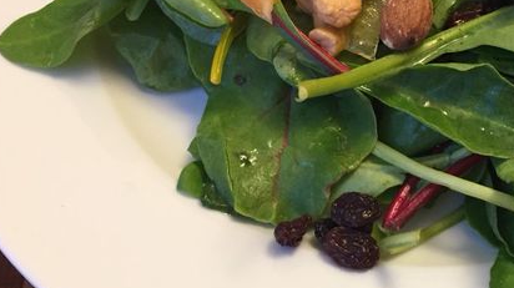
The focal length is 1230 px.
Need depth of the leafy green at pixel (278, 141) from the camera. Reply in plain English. Somewhere near 0.339 m.
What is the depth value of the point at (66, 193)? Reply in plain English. Around 0.318 m.
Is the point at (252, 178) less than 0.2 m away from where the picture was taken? No
